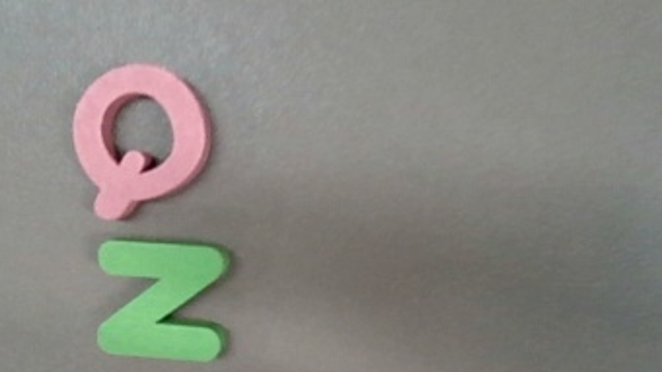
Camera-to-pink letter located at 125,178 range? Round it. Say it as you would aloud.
seven inches
